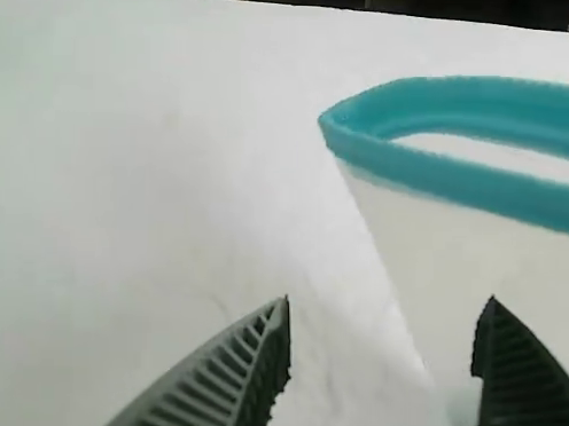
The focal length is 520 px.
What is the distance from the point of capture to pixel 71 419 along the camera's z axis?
0.955ft

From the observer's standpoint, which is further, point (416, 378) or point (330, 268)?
point (330, 268)

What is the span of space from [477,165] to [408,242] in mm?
83

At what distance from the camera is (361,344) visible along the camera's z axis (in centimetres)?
29.4

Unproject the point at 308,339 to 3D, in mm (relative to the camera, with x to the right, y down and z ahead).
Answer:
(14, 73, 300)

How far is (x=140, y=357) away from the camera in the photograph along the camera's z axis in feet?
1.006

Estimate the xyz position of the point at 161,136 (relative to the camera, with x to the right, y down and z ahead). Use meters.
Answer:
(-0.096, -0.060, 0.412)

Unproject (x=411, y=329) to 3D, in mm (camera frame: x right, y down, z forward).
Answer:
(73, 67, 295)

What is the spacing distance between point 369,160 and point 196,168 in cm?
12.8

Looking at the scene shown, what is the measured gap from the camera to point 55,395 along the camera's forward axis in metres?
0.300

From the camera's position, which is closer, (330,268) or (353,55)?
(330,268)

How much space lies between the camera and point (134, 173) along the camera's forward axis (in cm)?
39.2

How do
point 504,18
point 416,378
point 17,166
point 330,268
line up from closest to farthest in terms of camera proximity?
point 416,378 < point 330,268 < point 17,166 < point 504,18

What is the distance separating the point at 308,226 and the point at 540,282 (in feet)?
0.485

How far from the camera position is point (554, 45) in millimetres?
425

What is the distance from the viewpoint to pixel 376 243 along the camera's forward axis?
1.088ft

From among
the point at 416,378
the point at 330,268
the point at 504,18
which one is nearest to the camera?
the point at 416,378

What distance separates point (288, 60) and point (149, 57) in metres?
0.126

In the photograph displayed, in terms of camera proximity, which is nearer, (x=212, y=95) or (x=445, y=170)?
(x=445, y=170)

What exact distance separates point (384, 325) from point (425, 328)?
0.075 feet

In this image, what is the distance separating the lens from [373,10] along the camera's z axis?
4.144ft

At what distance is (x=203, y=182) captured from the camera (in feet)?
1.244

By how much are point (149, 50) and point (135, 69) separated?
26mm
